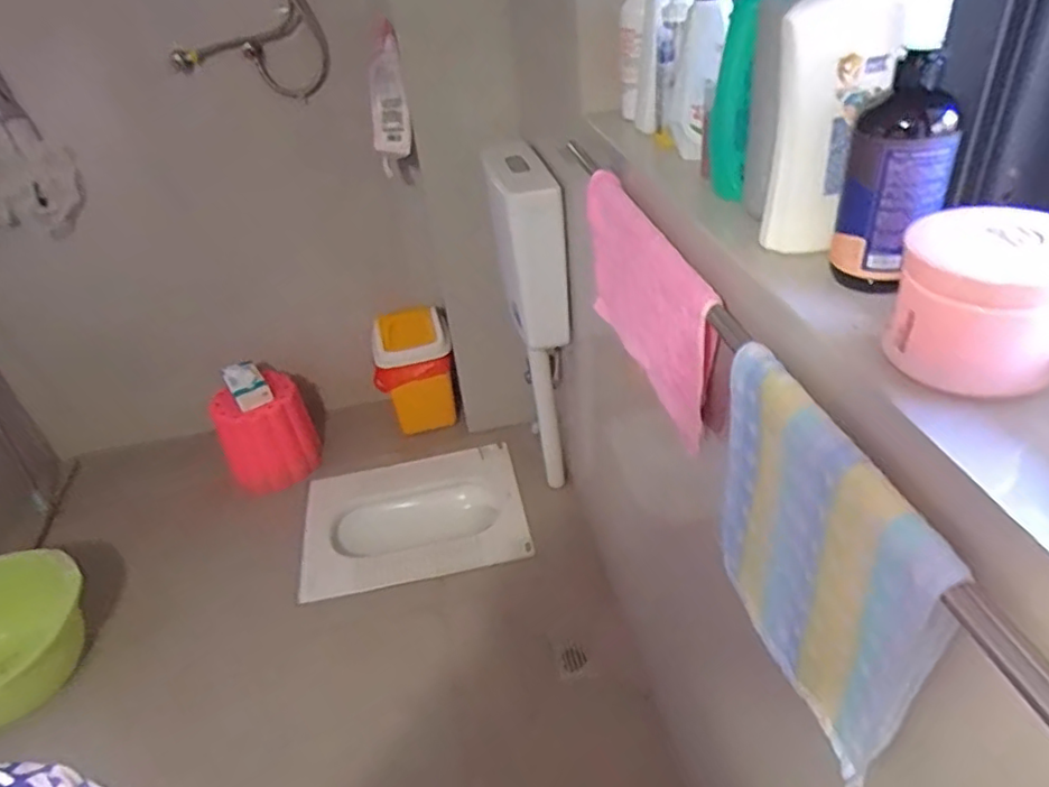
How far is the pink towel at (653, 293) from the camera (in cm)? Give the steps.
Edges: (598, 170), (694, 450)
Actual span ≈ 34.8 cm
Span in the image = √((694 − 598)² + (450 − 170)²) = 296 px
Focal length ≈ 680 px
Distance = focal length × actual span / span in the image = 680 × 34.8 / 296 = 79.9 cm
